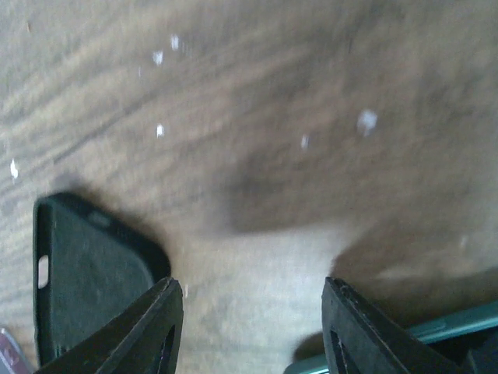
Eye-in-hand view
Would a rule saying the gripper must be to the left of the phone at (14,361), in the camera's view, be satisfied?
no
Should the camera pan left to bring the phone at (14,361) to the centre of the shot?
yes
